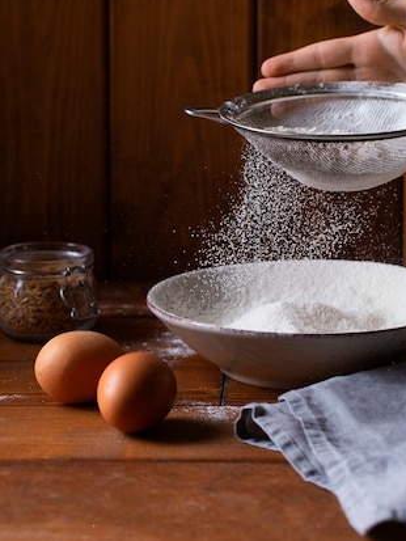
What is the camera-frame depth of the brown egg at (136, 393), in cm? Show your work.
Opposite edges: (136, 351), (136, 434)
True size parallel to the image plane ≈ 5.3 cm
Apparent size = 434 - 351 = 83 px
Focal length ≈ 1900 px
Distance = focal length · true size / apparent size = 1900 · 5.3 / 83 = 121.3 cm
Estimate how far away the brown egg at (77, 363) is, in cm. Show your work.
Opposite edges: (37, 354), (121, 354)
True size parallel to the image plane ≈ 5.6 cm
Apparent size = 121 - 37 = 84 px
Distance = focal length · true size / apparent size = 1900 · 5.6 / 84 = 126.7 cm
